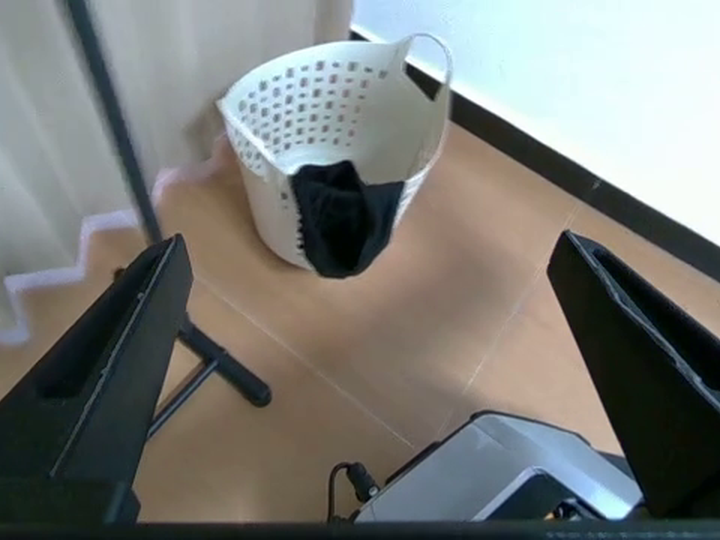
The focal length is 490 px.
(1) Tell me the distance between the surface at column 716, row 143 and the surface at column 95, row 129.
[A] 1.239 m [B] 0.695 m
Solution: A
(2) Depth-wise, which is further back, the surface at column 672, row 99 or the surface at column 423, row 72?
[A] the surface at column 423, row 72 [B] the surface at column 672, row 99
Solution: A
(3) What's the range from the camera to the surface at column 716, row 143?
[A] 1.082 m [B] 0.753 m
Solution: A
